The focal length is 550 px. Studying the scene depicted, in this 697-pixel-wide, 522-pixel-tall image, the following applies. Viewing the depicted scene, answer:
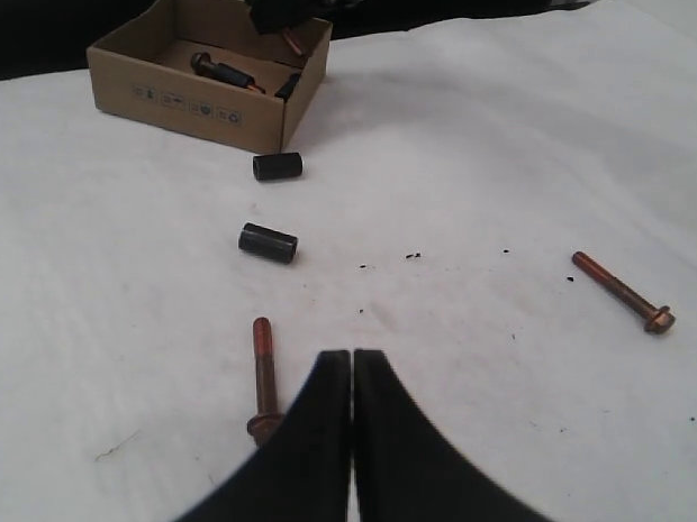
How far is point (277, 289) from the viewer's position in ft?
1.06

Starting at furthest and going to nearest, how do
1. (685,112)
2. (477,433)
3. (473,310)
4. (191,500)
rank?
(685,112) → (473,310) → (477,433) → (191,500)

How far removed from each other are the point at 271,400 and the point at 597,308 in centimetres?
21.2

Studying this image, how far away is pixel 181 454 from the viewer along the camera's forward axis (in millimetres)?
250

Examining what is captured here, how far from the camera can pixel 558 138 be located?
19.10 inches

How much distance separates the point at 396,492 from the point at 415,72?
0.51 meters

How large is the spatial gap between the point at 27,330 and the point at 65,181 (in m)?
0.12

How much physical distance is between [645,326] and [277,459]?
32.6 centimetres

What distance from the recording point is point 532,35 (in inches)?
24.98

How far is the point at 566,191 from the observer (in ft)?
1.42

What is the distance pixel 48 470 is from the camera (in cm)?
23.7

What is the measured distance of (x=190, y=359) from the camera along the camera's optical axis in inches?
11.12

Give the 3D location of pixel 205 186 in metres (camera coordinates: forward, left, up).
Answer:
(0.374, 0.097, 0.050)

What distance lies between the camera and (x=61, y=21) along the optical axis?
0.45 m

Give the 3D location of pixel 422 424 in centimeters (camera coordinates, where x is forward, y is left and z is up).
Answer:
(8.6, -1.1, -2.5)

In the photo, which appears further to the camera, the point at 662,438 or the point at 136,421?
the point at 662,438

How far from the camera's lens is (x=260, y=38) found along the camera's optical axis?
487 millimetres

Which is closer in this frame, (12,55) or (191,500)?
(191,500)

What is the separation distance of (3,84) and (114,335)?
260mm

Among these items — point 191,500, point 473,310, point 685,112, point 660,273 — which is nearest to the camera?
point 191,500

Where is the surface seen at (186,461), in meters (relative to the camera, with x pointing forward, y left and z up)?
(0.248, 0.071, -0.088)

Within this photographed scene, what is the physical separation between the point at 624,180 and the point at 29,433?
0.44m

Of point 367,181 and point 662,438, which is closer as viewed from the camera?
point 662,438
